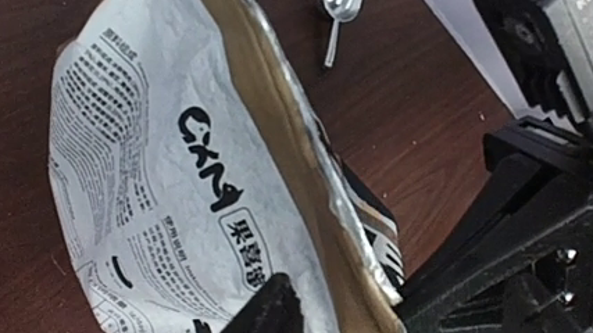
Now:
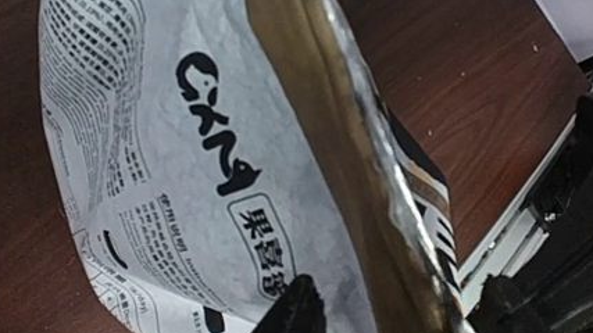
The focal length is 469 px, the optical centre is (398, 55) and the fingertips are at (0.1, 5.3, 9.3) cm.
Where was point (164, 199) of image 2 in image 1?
[168, 220]
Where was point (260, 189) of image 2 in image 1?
[243, 204]
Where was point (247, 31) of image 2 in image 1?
[231, 90]
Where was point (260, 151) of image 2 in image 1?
[242, 176]
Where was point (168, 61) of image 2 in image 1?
[171, 115]
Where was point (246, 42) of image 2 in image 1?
[230, 98]
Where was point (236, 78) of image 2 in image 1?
[223, 124]
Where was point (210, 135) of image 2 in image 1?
[204, 167]
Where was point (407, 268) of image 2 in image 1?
[347, 249]
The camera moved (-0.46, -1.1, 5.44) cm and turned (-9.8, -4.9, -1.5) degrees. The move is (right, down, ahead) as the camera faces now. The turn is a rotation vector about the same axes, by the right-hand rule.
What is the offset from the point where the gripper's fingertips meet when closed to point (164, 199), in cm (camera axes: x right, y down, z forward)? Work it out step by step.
Same point in image 1: (168, 220)
Lens distortion: too large to triangulate
Depth by eye ≈ 14.6 cm
Right of the camera ≈ -8.3 cm
Down from the camera ≈ 5.0 cm
Offset = (right, down, depth) − fingertips = (-8.3, 5.0, 14.6) − (0.1, 5.3, 9.3) = (-8.4, -0.3, 5.3) cm
Between the fingers? no
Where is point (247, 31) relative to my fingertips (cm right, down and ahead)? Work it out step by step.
Same point in image 1: (231, 90)
Lens distortion: too large to triangulate
Depth by eye ≈ 12.1 cm
Right of the camera = (x − centre x) × depth / focal length = (247 − 398) × 12.1 / 469 = -3.9 cm
Down from the camera = (y − centre y) × depth / focal length = (31 − 55) × 12.1 / 469 = -0.6 cm
Offset = (right, down, depth) − fingertips = (-3.9, -0.6, 12.1) − (0.1, 5.3, 9.3) = (-4.0, -5.9, 2.8) cm
Between the fingers? no
